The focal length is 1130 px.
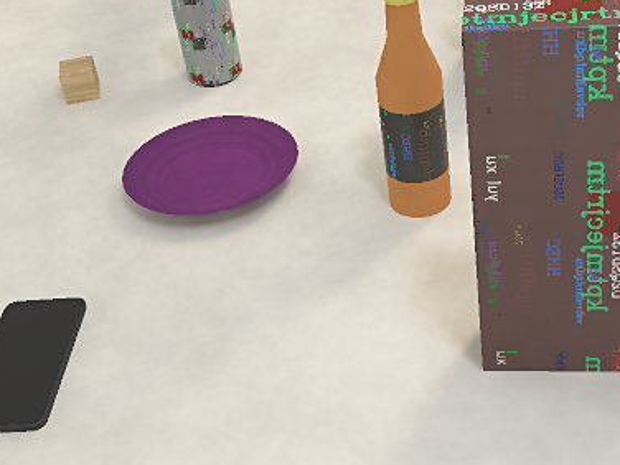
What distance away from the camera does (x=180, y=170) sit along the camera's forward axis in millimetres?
1181

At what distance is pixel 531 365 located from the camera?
34.69 inches

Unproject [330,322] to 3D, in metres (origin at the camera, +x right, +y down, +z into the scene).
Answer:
(0.018, 0.077, 0.966)

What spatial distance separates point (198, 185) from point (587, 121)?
1.676 ft

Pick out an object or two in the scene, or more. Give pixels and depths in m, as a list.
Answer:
- plate [210,165]: 1.181 m
- phone [22,366]: 0.963 m
- can [205,27]: 1.273 m
- block [79,79]: 1.318 m

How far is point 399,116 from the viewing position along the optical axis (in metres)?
1.002

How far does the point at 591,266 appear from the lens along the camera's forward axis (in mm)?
813

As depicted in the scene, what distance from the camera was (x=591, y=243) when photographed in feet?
2.625

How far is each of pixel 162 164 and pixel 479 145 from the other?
502mm

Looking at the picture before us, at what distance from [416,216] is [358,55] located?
338 mm

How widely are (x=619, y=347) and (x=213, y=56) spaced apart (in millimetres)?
630

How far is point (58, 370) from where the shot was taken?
0.953 meters

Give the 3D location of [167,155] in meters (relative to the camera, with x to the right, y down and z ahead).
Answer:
(-0.150, -0.081, 1.197)

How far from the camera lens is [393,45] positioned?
0.977 meters

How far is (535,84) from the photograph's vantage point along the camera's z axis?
2.392 feet
